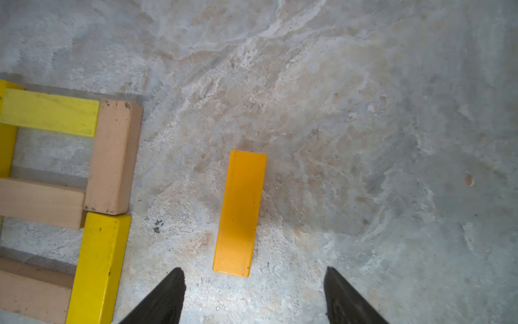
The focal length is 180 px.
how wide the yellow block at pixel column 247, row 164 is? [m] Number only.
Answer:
0.029
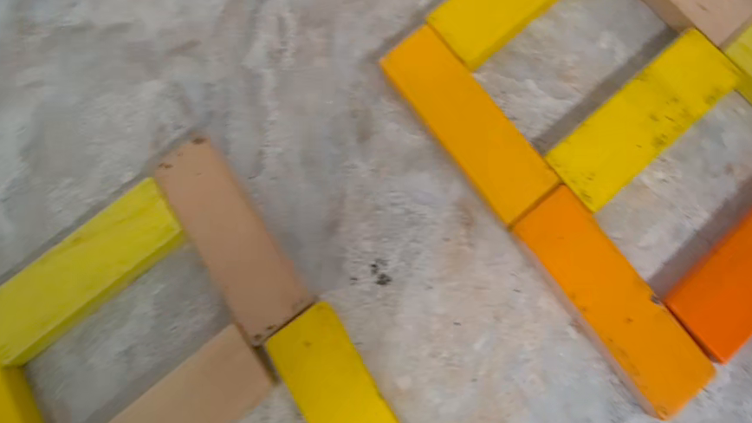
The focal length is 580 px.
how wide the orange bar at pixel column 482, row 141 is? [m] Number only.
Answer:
0.029
